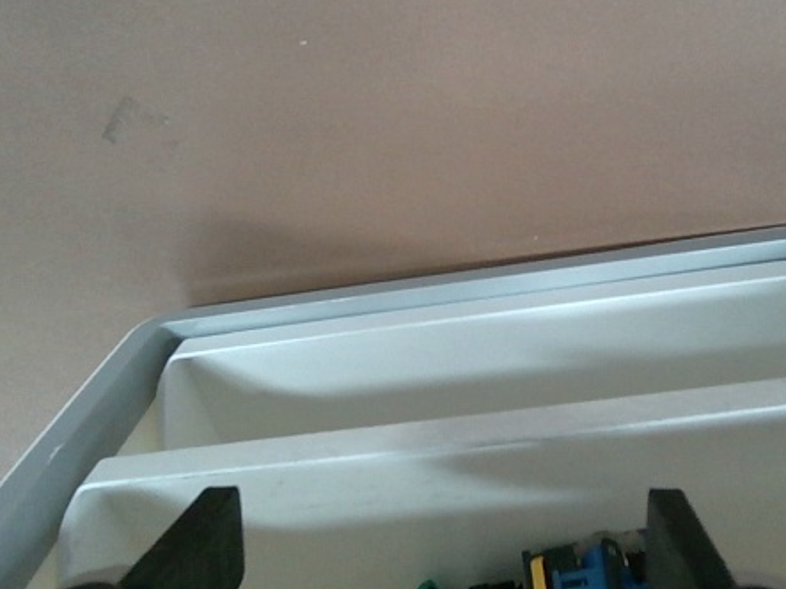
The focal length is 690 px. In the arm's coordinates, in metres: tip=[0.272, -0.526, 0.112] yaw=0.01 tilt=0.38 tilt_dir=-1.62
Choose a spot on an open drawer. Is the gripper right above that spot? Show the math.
Open drawer: pixel (536, 439)
Going straight down, the gripper lands at: (445, 528)
Gap right in the image ≈ 0.023 m
Gap up in the image ≈ 0.001 m
Image right, in the arm's axes = (cos(yaw), sin(yaw)) = (cos(0.01), sin(0.01)) = (1.000, 0.010)
Image up, in the arm's axes = (-sin(yaw), cos(yaw)) = (-0.010, 1.000)
Move = gap right × image right + gap up × image up = 0.023 × (1.000, 0.010) + 0.001 × (-0.010, 1.000) = (0.023, 0.001) m
Target = tip + move = (0.272, -0.526) + (0.023, 0.001) = (0.295, -0.525) m
Length of the move = √(0.023² + 0.001²) = 0.023 m
Lined up (within 0.02 m)? 0.023 ≥ 0.02, so no
